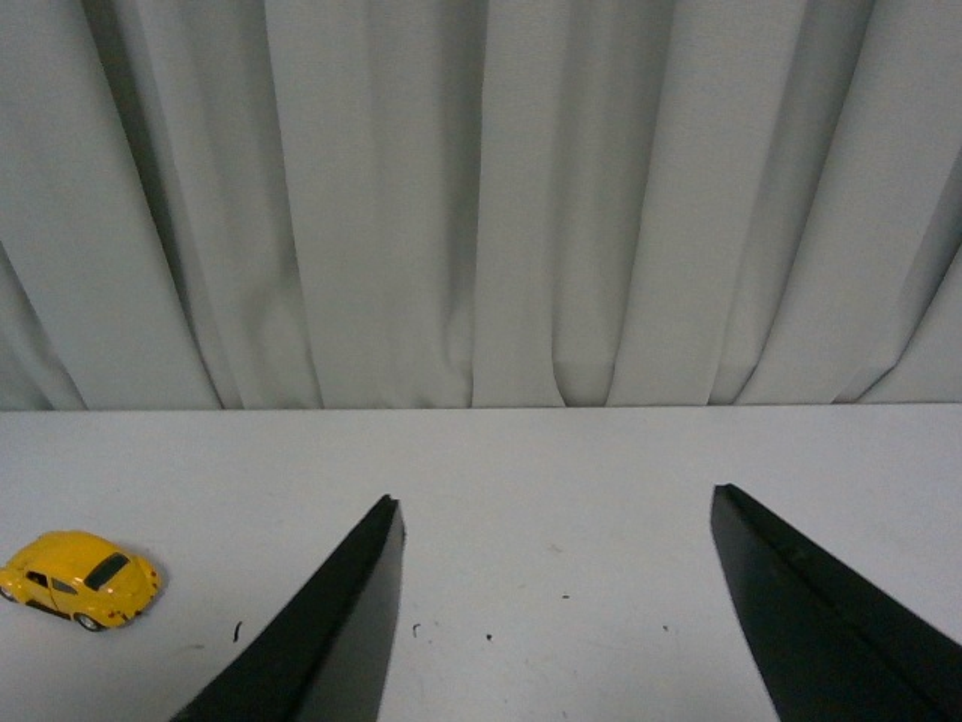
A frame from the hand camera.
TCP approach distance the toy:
16.8 cm
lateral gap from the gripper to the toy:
Left 25.0 cm
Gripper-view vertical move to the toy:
Down
